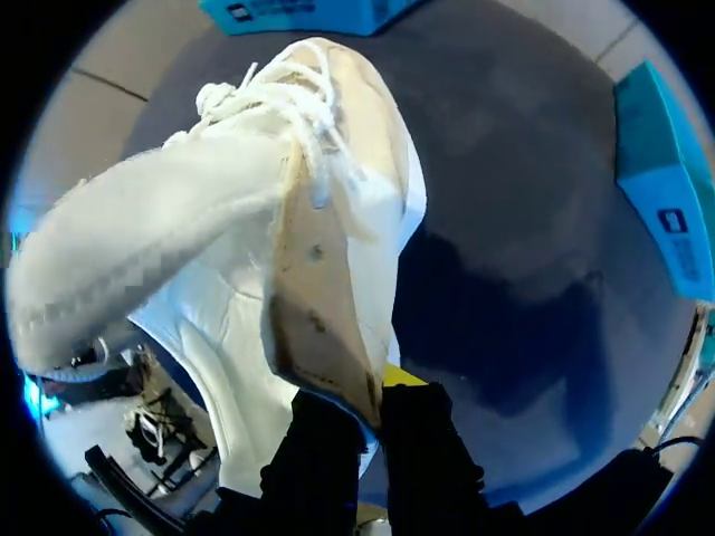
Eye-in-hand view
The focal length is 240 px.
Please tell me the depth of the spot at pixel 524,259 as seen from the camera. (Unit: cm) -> Around 20.7 cm
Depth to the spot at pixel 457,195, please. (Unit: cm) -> Around 21.1 cm
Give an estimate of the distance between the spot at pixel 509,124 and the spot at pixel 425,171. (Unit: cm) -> Around 12.9 cm
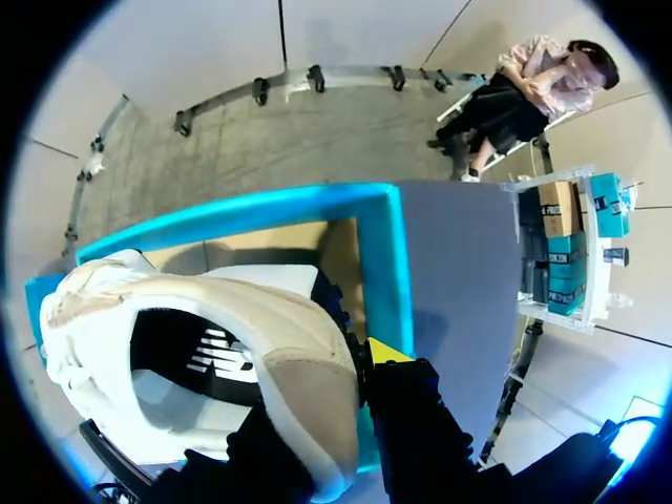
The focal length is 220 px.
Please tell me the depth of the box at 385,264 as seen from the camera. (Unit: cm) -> Around 18.1 cm
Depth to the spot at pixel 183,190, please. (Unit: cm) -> Around 92.0 cm
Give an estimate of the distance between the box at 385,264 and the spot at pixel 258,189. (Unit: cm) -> Around 100.7 cm
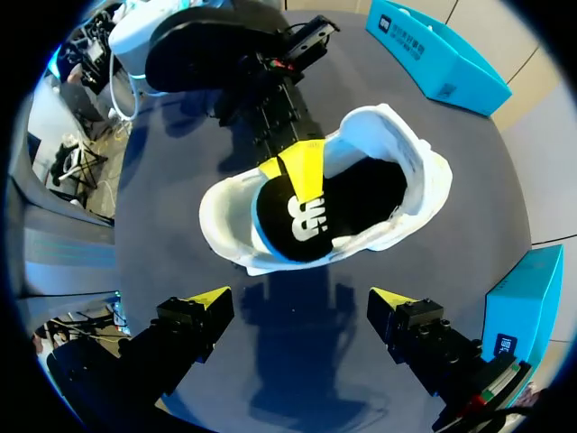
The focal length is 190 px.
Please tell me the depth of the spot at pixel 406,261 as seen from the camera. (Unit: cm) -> Around 21.6 cm
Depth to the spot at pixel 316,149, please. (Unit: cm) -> Around 11.7 cm
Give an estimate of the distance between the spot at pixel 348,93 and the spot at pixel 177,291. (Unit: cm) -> Around 40.4 cm
